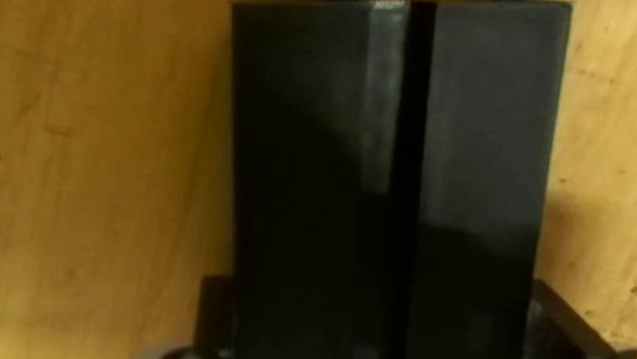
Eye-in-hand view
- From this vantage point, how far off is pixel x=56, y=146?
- Approx. 6.0in.
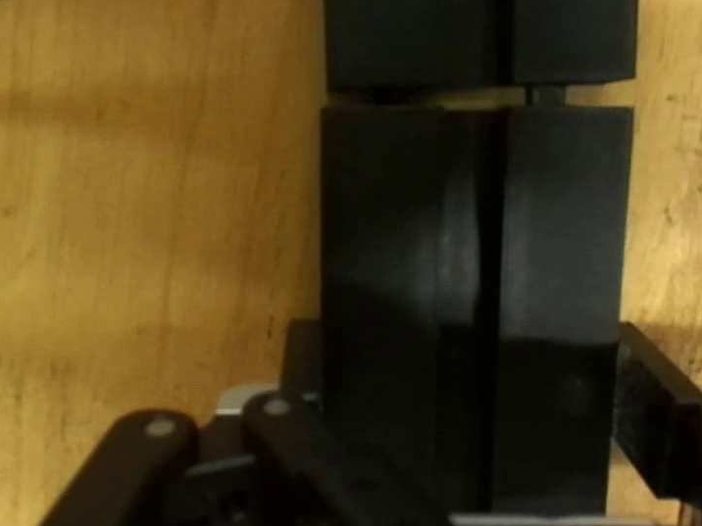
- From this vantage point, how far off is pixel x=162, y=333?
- Approx. 6.5in.
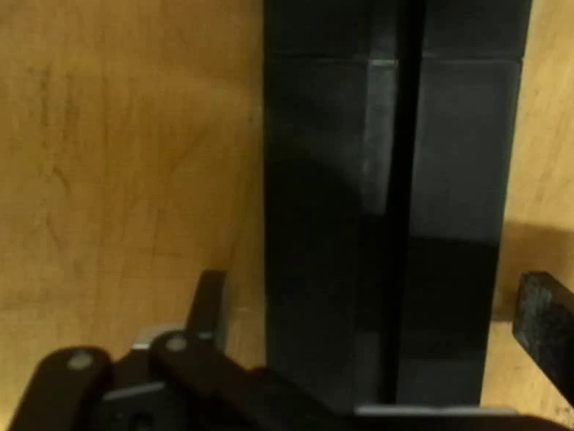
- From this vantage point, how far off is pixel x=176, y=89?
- Approx. 5.6in.
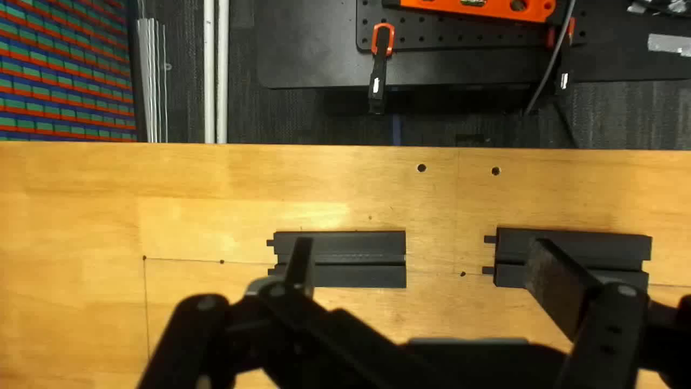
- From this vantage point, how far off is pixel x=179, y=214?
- Approx. 19.5in.
